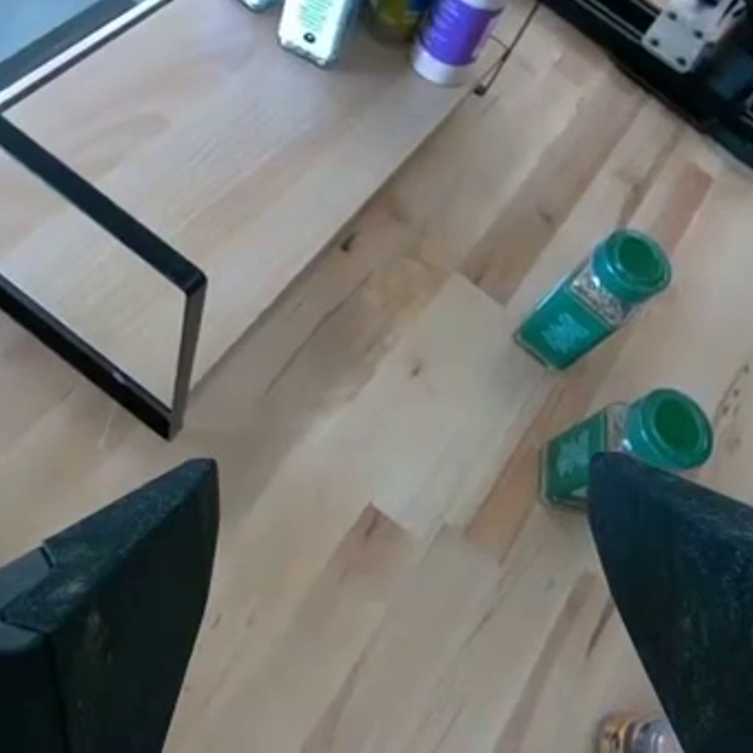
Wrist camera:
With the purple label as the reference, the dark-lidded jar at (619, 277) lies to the right in the picture.
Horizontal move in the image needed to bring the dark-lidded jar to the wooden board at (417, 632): left.
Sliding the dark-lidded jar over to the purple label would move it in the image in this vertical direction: up.
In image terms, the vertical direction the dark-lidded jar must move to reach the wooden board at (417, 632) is down.
